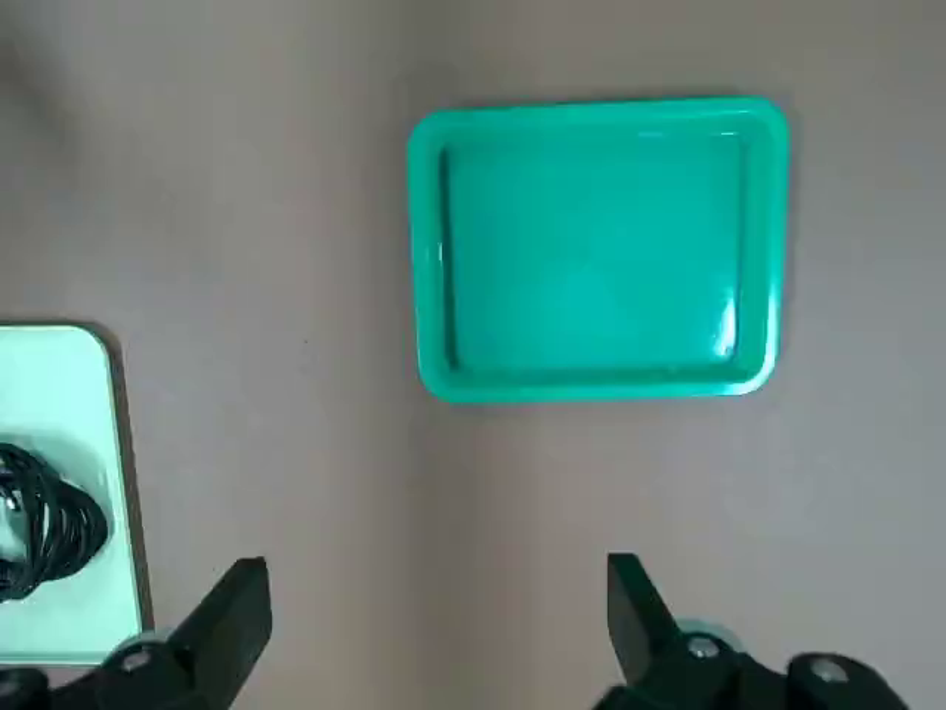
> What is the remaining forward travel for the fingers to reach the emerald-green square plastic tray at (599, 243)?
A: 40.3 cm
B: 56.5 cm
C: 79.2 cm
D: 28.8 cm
A: 40.3 cm
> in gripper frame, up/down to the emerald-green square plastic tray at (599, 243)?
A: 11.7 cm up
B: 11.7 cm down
A: 11.7 cm up
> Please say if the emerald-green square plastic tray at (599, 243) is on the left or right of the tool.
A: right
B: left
A: right
